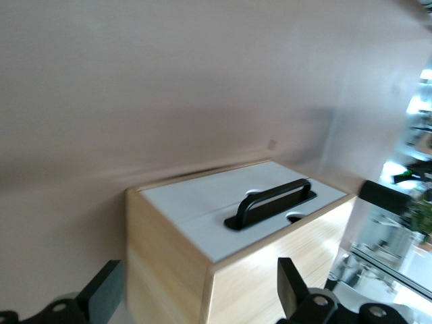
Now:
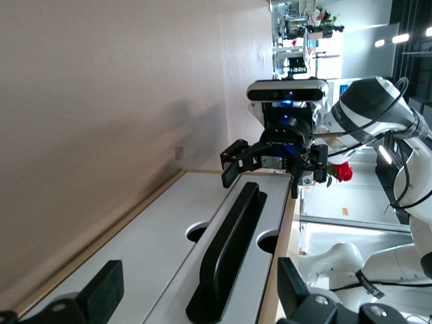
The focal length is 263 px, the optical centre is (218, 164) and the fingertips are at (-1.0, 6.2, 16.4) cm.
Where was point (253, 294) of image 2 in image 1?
[264, 231]
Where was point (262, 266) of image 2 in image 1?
[279, 225]
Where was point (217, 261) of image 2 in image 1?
[250, 203]
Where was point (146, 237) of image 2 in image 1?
[222, 183]
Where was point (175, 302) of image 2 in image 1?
[221, 215]
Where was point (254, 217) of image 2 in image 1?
[295, 203]
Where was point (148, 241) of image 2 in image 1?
[222, 185]
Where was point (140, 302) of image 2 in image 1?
[203, 207]
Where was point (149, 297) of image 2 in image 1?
[209, 208]
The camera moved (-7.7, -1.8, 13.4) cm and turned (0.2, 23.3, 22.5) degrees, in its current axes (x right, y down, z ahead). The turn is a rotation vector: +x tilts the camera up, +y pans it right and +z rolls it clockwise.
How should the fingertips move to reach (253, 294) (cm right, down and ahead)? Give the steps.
In image 1: (264, 231)
Lens distortion: small
Without the rotation = (264, 231) rotated by (-0.2, -23.3, -22.5) degrees = (181, 230)
Disparity in x = 181 - 253 = -72 px
Pixels from centre = 181 - 218 = -37 px
Depth = (focal length · move right - pixels from centre · move ahead) / disparity = (263 · (-7.7) - (-37) · 13.4) / (-72) = (-2025.1 - (-495.8)) / (-72) = -1529.3 / (-72) = 21.2 cm
Right of the camera = (x - centre x) · depth / focal length = (253 - 218) · 21.2 / 263 = 2.8 cm
Down from the camera = (y - centre y) · depth / focal length = (294 - 164) · 21.2 / 263 = 10.5 cm
Offset = (right, down, depth) - fingertips = (2.8, 10.5, 21.2) - (-1.0, 6.2, 16.4) = (3.8, 4.3, 4.8) cm
Between the fingers? no
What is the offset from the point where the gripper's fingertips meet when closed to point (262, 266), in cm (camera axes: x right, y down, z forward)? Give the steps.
In image 1: (279, 225)
Lens distortion: small
Without the rotation = (279, 225) rotated by (-0.2, -23.3, -22.5) degrees = (192, 218)
Disparity in x = 192 - 262 = -70 px
Pixels from centre = 192 - 218 = -26 px
Depth = (focal length · move right - pixels from centre · move ahead) / disparity = (263 · (-7.7) - (-26) · 13.4) / (-70) = (-2025.1 - (-348.4)) / (-70) = -1676.7 / (-70) = 24.0 cm
Right of the camera = (x - centre x) · depth / focal length = (262 - 218) · 24.0 / 263 = 4.0 cm
Down from the camera = (y - centre y) · depth / focal length = (266 - 164) · 24.0 / 263 = 9.3 cm
Offset = (right, down, depth) - fingertips = (4.0, 9.3, 24.0) - (-1.0, 6.2, 16.4) = (5.0, 3.1, 7.6) cm
Between the fingers? no
